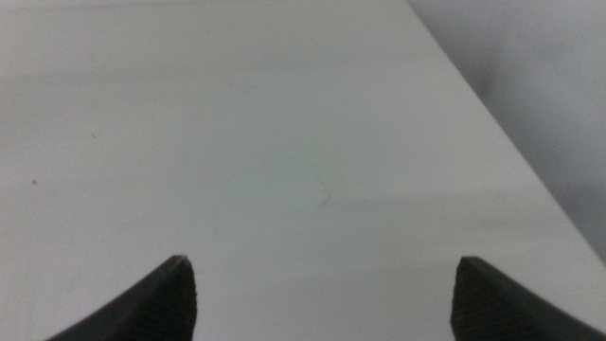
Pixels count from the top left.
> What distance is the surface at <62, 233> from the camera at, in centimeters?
28.2 cm
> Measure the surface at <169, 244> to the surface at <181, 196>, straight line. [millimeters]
44 mm
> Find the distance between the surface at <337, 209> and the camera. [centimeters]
29.4 cm
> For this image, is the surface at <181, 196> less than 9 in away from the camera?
Nope
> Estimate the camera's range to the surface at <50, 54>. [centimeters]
48.2 cm
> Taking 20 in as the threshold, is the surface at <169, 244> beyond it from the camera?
Nope
